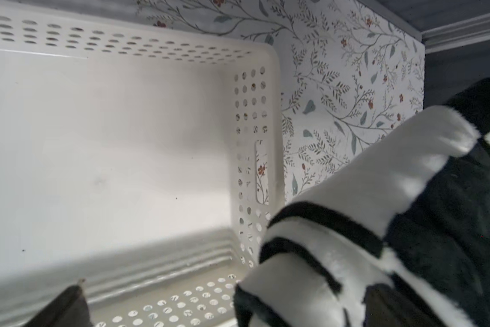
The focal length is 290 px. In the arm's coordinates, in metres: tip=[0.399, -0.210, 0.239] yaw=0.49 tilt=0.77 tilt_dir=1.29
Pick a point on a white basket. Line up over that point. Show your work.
White basket: at (40, 149)
Where the gripper would land: (94, 203)
Gap right in the picture ≈ -0.046 m
Gap up in the picture ≈ 0.048 m
Picture right, in the arm's axes = (cos(yaw), sin(yaw)) = (cos(0.49), sin(0.49)) = (0.882, 0.471)
Picture up, in the arm's axes = (-sin(yaw), cos(yaw)) = (-0.471, 0.882)
Move = gap right × picture right + gap up × picture up = -0.046 × (0.882, 0.471) + 0.048 × (-0.471, 0.882) = (-0.063, 0.021) m
Goal = tip + move = (0.399, -0.210) + (-0.063, 0.021) = (0.336, -0.189) m
Length of the move = √((-0.063)² + 0.021²) = 0.066 m
Already lined up (within 0.02 m)? 0.066 ≥ 0.02, so no
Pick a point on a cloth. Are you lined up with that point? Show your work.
Cloth: at (436, 199)
Where the gripper would land: (94, 203)
Gap right in the picture ≈ 0.130 m
Gap up in the picture ≈ 0.020 m
Picture right, in the arm's axes = (cos(yaw), sin(yaw)) = (cos(0.49), sin(0.49)) = (0.882, 0.471)
Picture up, in the arm's axes = (-sin(yaw), cos(yaw)) = (-0.471, 0.882)
Move = gap right × picture right + gap up × picture up = 0.130 × (0.882, 0.471) + 0.020 × (-0.471, 0.882) = (0.105, 0.079) m
Goal = tip + move = (0.399, -0.210) + (0.105, 0.079) = (0.504, -0.131) m
Length of the move = √(0.105² + 0.079²) = 0.131 m
Lined up (within 0.02 m)? 0.131 ≥ 0.02, so no
